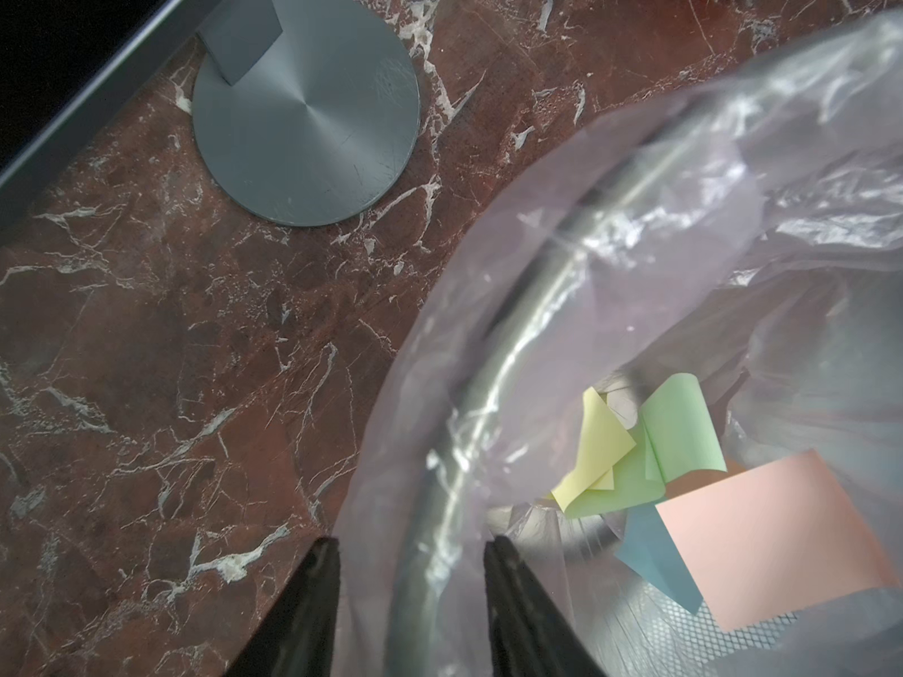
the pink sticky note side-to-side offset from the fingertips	6.5 inches right
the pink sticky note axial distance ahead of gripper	1.9 inches
